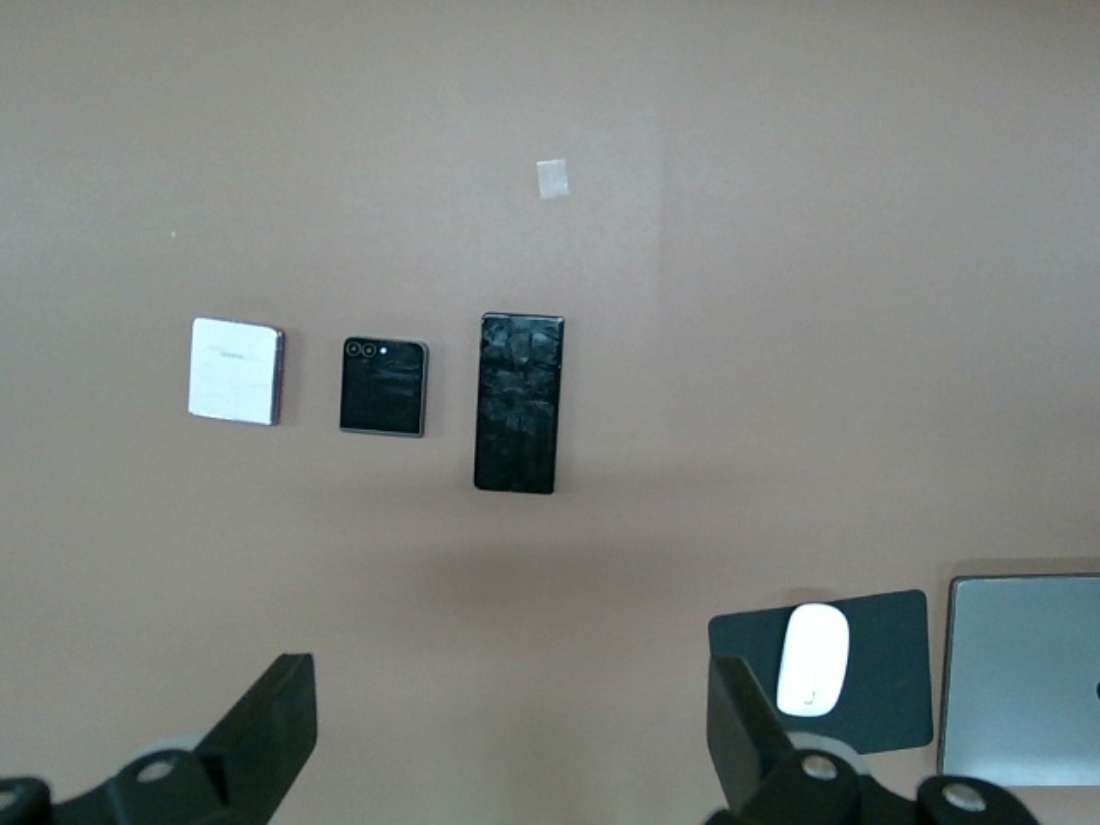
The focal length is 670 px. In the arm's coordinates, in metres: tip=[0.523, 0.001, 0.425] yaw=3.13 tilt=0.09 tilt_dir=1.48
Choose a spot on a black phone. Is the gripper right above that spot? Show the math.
Black phone: at (521, 344)
Going straight down, the gripper lands at: (547, 405)
Gap right in the image ≈ -0.021 m
Gap up in the image ≈ 0.054 m
Image right, in the arm's axes = (cos(yaw), sin(yaw)) = (cos(3.13), sin(3.13)) = (-1.000, 0.012)
Image up, in the arm's axes = (-sin(yaw), cos(yaw)) = (-0.012, -1.000)
Move = gap right · image right + gap up · image up = -0.021 · (-1.000, 0.012) + 0.054 · (-0.012, -1.000) = (0.020, -0.054) m
Goal = tip + move = (0.523, 0.001) + (0.020, -0.054) = (0.543, -0.053) m
Distance to move = √(0.020² + (-0.054)²) = 0.058 m
Lined up (within 0.02 m)? 0.058 ≥ 0.02, so no
